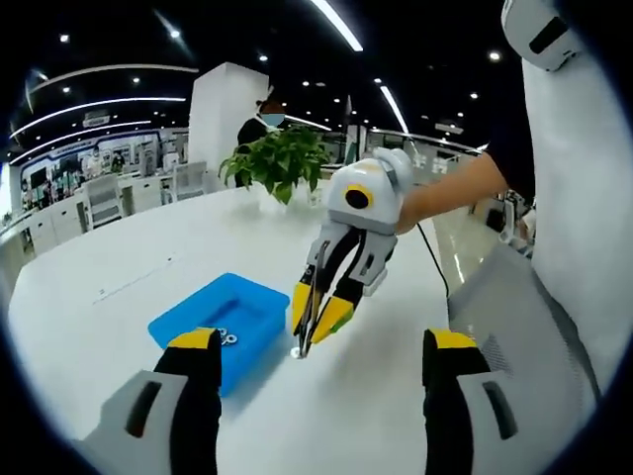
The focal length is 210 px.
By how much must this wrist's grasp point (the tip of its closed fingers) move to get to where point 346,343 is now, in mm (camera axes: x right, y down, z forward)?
(32, 88, 146)

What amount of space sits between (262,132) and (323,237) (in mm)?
1472

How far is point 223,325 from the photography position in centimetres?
26.4

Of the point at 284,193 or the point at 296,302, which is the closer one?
the point at 296,302

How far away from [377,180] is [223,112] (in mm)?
3391

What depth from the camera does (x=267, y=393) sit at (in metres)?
0.179

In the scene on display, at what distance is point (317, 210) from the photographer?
2.895 feet

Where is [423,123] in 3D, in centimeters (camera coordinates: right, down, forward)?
(282.5, -314.9, 460.2)

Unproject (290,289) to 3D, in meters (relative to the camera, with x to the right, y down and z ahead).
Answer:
(-0.056, 0.094, 0.370)

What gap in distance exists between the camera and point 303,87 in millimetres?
3696

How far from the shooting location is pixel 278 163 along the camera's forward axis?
2.095 feet

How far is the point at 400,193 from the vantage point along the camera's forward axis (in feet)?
0.633

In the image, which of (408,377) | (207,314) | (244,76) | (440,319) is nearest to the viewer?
(408,377)

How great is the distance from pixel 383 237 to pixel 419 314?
0.206 m

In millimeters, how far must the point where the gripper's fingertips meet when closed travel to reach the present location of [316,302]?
71

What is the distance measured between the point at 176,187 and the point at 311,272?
264.1cm

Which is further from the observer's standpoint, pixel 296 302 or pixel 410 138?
pixel 410 138

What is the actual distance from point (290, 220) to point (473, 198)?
1.945ft

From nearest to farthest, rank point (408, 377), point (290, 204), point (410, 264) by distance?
point (408, 377), point (410, 264), point (290, 204)

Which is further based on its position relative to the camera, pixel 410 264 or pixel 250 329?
pixel 410 264

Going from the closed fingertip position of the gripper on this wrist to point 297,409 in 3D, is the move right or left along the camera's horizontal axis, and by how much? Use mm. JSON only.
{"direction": "left", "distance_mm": 29}

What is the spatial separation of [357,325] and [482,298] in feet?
0.768

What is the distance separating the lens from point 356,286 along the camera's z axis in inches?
7.17

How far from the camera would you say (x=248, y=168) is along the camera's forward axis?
25.84 inches

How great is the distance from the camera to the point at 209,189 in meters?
2.864

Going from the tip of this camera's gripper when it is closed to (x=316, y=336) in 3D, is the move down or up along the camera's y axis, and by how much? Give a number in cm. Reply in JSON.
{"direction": "down", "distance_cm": 2.4}

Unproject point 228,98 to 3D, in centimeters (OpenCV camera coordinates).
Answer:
(-144.2, -218.9, 251.0)
